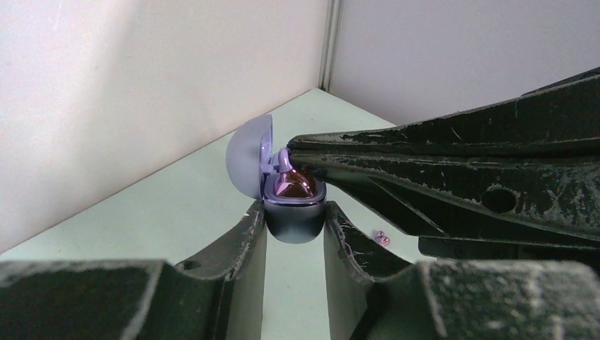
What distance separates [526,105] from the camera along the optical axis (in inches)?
3.95

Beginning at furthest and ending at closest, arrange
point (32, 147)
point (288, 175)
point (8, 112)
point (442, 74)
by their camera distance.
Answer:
1. point (442, 74)
2. point (32, 147)
3. point (8, 112)
4. point (288, 175)

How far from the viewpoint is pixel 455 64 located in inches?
27.08

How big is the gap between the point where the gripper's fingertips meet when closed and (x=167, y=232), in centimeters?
43.9

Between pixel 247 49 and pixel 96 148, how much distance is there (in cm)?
35.6

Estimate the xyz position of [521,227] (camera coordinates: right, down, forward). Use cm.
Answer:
(7.7, 2.0, 10.6)

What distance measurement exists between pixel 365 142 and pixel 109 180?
0.58m

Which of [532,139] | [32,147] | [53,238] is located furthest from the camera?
[53,238]

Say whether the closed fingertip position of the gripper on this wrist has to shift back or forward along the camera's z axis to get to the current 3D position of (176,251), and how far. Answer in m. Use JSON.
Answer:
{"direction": "forward", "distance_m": 0.340}

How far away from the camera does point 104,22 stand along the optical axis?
0.44 meters

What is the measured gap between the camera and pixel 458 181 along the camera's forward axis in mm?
105

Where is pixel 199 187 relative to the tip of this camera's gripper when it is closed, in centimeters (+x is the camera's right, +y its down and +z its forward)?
(-20.0, 1.4, 44.6)

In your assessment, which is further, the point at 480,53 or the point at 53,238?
the point at 480,53

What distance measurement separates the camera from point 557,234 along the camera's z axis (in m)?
0.10

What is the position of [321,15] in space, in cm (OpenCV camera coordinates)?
(5.1, -40.7, 79.5)

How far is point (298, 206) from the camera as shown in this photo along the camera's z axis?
5.00 inches

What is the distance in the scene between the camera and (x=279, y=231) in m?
0.10

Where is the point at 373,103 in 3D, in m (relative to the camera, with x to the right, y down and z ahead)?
(0.206, -0.195, 0.882)

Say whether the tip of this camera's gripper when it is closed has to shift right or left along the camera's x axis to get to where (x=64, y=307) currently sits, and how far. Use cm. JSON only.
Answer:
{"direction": "left", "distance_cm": 2.3}

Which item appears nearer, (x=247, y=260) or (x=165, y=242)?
(x=247, y=260)

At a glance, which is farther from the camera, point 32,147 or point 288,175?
point 32,147

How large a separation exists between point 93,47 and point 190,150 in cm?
27.5

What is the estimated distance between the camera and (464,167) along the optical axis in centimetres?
10.5

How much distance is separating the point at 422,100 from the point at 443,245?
2.345 ft

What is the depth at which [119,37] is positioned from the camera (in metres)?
0.46

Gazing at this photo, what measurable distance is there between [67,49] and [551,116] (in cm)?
53.9

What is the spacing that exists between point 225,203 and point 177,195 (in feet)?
0.31
